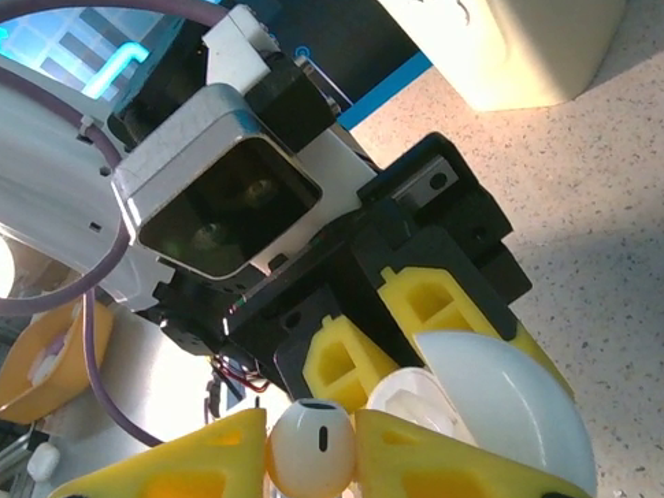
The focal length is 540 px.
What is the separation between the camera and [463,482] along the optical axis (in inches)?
2.84

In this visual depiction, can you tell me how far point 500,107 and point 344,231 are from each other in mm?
363

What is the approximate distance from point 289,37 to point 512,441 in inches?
24.08

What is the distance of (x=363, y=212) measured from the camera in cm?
17.2

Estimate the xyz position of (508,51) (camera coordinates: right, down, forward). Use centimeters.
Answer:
(13.3, -15.0, 40.8)

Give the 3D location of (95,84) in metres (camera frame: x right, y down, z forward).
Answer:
(-0.288, -0.201, 0.631)

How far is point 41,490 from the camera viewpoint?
690 millimetres

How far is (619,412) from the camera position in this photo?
294mm

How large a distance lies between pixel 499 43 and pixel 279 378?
0.329 metres

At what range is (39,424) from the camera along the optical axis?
0.801 metres

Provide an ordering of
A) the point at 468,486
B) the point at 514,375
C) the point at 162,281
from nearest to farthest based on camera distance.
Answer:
the point at 468,486, the point at 514,375, the point at 162,281

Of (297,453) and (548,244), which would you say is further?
(548,244)

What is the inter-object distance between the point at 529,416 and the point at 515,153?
38.4cm

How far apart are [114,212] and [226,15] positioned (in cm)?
24.6

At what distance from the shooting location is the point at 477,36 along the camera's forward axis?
0.409 metres

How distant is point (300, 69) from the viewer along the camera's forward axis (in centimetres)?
13.4

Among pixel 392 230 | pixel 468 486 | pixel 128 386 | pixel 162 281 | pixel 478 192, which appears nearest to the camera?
pixel 468 486

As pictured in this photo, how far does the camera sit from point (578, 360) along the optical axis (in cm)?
32.4

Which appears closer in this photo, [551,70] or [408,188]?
[408,188]

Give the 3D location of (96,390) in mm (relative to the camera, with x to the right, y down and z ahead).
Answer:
(-165, 99, 368)

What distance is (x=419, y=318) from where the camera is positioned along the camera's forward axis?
0.476ft

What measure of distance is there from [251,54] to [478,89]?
14.62 inches

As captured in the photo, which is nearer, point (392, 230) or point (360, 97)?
point (392, 230)
